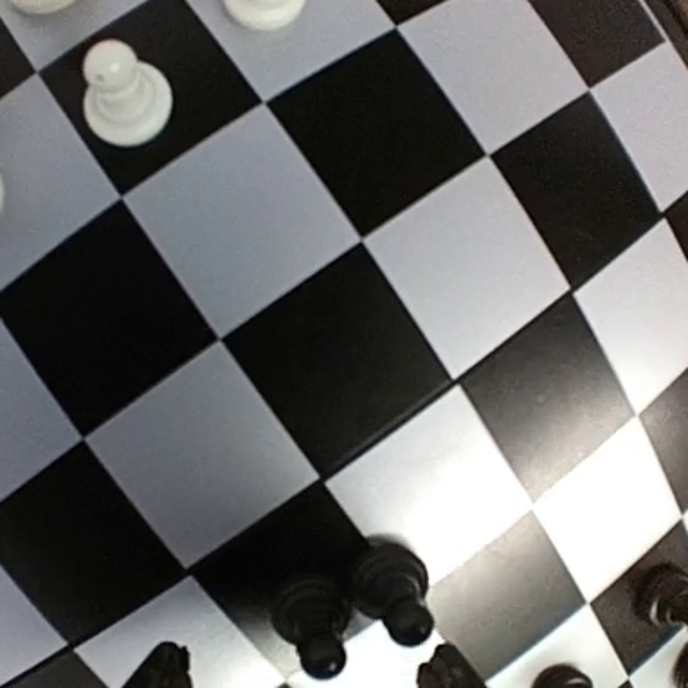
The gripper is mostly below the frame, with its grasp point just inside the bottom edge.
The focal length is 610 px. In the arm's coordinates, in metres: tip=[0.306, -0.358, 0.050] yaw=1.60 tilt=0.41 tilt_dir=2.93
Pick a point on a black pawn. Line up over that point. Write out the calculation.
Black pawn: at (388, 580)
Going straight down, the gripper lands at: (306, 674)
Gap right in the picture ≈ 0.017 m
Gap up in the picture ≈ 0.011 m
Picture right, in the arm's axes = (cos(yaw), sin(yaw)) = (cos(1.60), sin(1.60)) = (-0.029, 1.000)
Picture up, in the arm's axes = (-sin(yaw), cos(yaw)) = (-1.000, -0.029)
Move = gap right × picture right + gap up × picture up = 0.017 × (-0.029, 1.000) + 0.011 × (-1.000, -0.029) = (-0.011, 0.017) m
Target = tip + move = (0.306, -0.358) + (-0.011, 0.017) = (0.295, -0.341) m
Distance to move = √((-0.011)² + 0.017²) = 0.02025 m
Lined up before moving (within 0.02 m)? 0.02025 ≥ 0.02, so no
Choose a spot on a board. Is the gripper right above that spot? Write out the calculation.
Board: at (449, 280)
Going straight down, the gripper lands at: (306, 674)
Gap right in the picture ≈ 0.029 m
Gap up in the picture ≈ 0.068 m
Picture right, in the arm's axes = (cos(yaw), sin(yaw)) = (cos(1.60), sin(1.60)) = (-0.029, 1.000)
Picture up, in the arm's axes = (-sin(yaw), cos(yaw)) = (-1.000, -0.029)
Move = gap right × picture right + gap up × picture up = 0.029 × (-0.029, 1.000) + 0.068 × (-1.000, -0.029) = (-0.069, 0.027) m
Target = tip + move = (0.306, -0.358) + (-0.069, 0.027) = (0.237, -0.331) m
Distance to move = √((-0.069)² + 0.027²) = 0.074 m
Lined up (within 0.02 m)? 0.074 ≥ 0.02, so no
